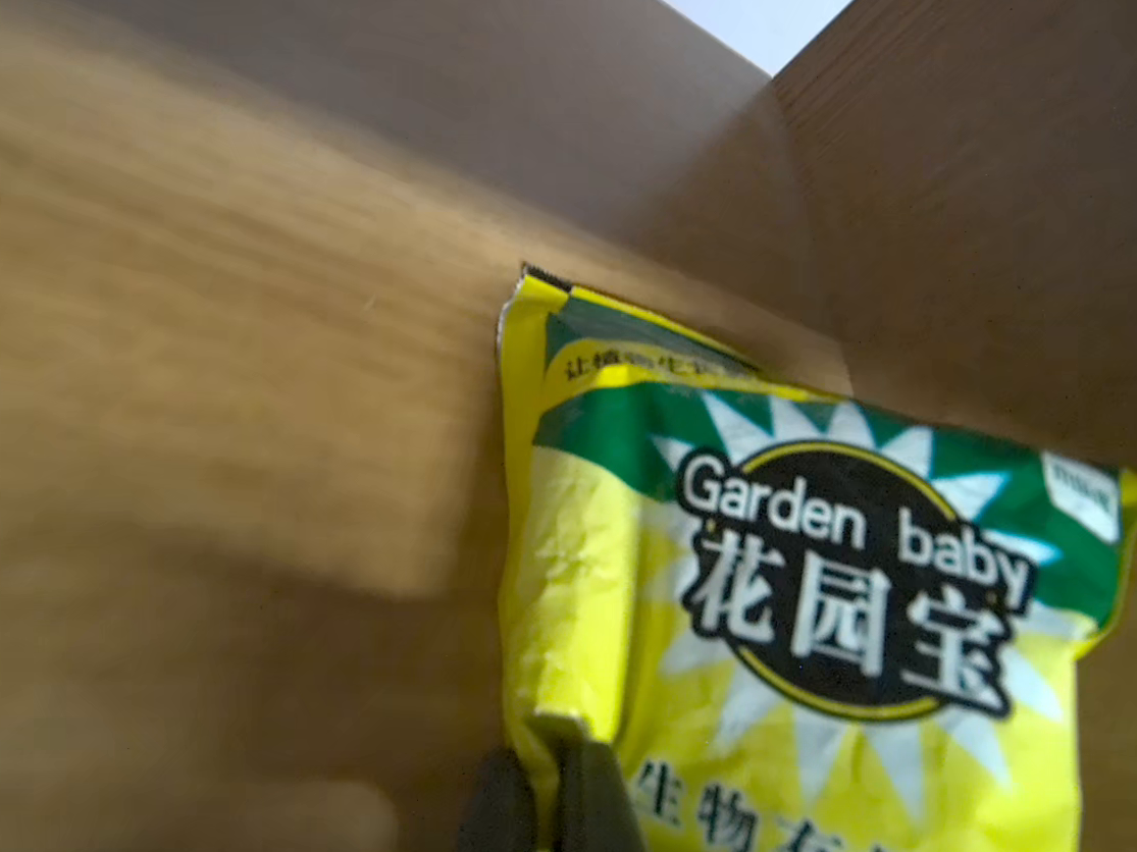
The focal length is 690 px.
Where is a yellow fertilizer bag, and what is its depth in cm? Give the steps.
Location: (812, 587)
Opposite edges: (502, 628), (1073, 720)
Size in the image = √((1073 - 502)² + (720 - 628)²) = 578 px
Real size ≈ 7.5 cm
Depth = focal length × real size / size in the image = 690 × 7.5 / 578 = 9.0 cm
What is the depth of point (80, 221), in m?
0.098
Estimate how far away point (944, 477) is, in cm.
9.7
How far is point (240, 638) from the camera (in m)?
0.088
